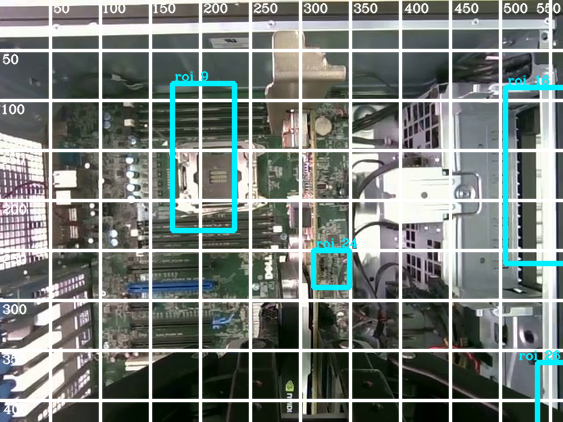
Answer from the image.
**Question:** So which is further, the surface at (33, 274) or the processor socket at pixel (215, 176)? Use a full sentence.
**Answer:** Of the surface at (33, 274) and the processor socket at pixel (215, 176), the more remote from the camera is the processor socket at pixel (215, 176).

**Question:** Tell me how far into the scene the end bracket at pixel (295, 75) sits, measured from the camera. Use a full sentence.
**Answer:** The scene depth at the end bracket at pixel (295, 75) is 119 mm.

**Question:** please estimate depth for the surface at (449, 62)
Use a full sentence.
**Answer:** The distance between the camera and the surface at (449, 62) comes out to 312 mm.

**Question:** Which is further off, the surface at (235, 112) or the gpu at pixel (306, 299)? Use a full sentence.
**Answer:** Comparing the gpu at pixel (306, 299) and the surface at (235, 112), the more distant object is the surface at (235, 112).

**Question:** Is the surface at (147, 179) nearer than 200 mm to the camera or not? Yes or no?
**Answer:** No

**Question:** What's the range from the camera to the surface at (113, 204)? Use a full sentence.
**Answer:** From the lens, the surface at (113, 204) is about 372 mm away.

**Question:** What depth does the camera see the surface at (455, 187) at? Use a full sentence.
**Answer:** The surface at (455, 187) lies at roughly 302 mm from the camera.

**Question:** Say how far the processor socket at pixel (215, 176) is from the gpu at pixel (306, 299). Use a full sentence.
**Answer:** The distance of the processor socket at pixel (215, 176) from the gpu at pixel (306, 299) is about 263 mm.

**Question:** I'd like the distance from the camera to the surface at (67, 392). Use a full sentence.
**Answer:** The distance between the camera and the surface at (67, 392) comes out to 324 mm.

